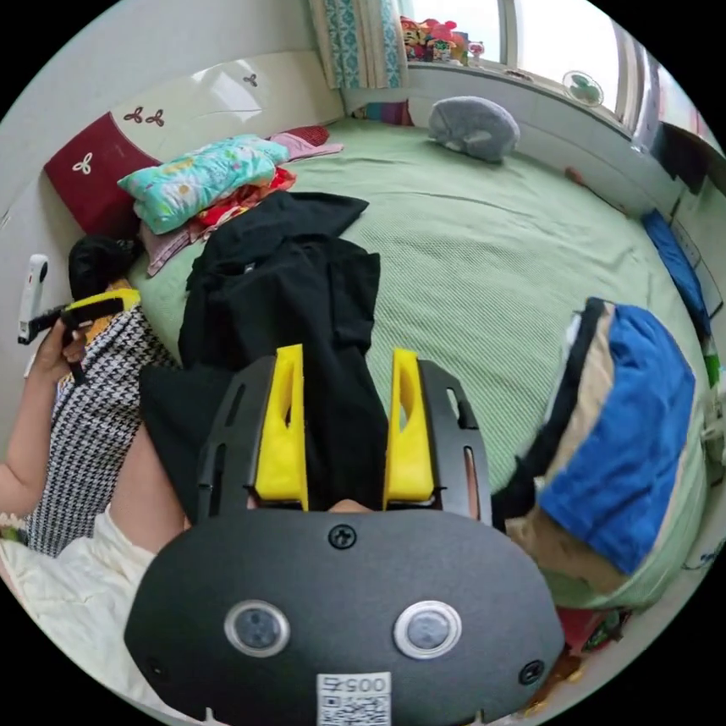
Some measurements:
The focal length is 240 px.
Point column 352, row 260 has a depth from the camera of 36.1cm.
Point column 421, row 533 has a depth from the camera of 4.7cm.
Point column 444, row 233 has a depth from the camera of 40.7cm.
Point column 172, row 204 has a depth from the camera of 36.6cm.
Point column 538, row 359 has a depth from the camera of 28.0cm.
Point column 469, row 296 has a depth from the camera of 34.1cm.
